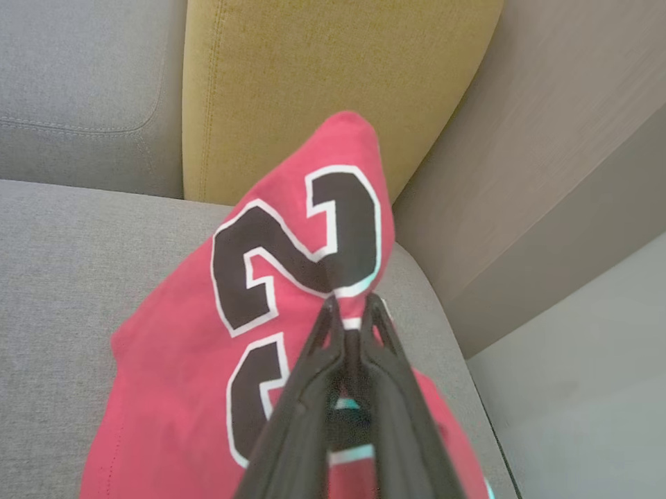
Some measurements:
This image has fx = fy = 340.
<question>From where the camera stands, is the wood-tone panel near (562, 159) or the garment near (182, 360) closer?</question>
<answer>the garment</answer>
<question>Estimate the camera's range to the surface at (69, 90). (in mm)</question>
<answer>440 millimeters</answer>
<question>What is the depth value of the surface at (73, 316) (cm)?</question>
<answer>23.8 centimeters</answer>
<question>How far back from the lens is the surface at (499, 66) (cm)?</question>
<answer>41.0 centimeters</answer>
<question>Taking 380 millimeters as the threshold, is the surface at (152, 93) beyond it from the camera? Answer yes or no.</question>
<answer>yes</answer>
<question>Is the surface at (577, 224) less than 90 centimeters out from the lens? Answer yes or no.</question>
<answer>yes</answer>
